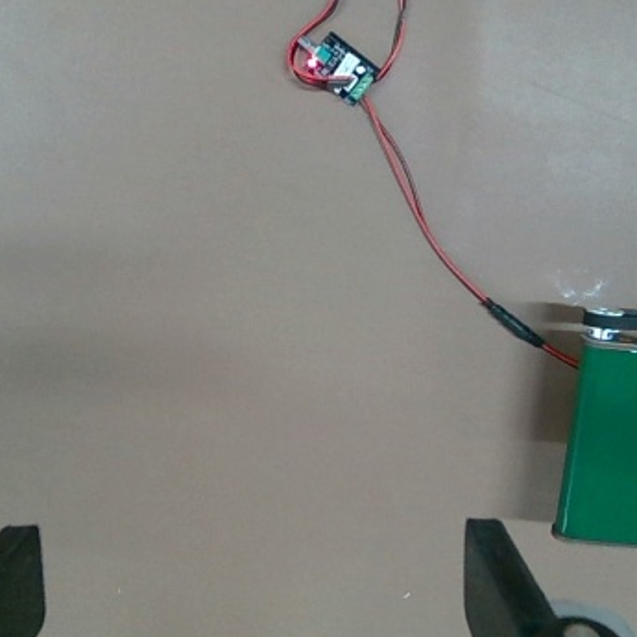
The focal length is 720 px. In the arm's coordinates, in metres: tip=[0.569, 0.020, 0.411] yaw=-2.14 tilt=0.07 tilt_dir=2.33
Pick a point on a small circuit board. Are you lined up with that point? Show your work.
Small circuit board: at (336, 61)
Where the gripper would land: (299, 262)
Gap right in the picture ≈ 0.031 m
Gap up in the picture ≈ 0.155 m
Picture right, in the arm's axes = (cos(yaw), sin(yaw)) = (cos(-2.14), sin(-2.14)) = (-0.539, -0.842)
Picture up, in the arm's axes = (-sin(yaw), cos(yaw)) = (0.842, -0.539)
Move = gap right × picture right + gap up × picture up = 0.031 × (-0.539, -0.842) + 0.155 × (0.842, -0.539) = (0.114, -0.110) m
New position = tip + move = (0.569, 0.020) + (0.114, -0.110) = (0.683, -0.090) m
Length of the move = √(0.114² + (-0.110)²) = 0.158 m
Lined up (within 0.02 m)? 0.158 ≥ 0.02, so no
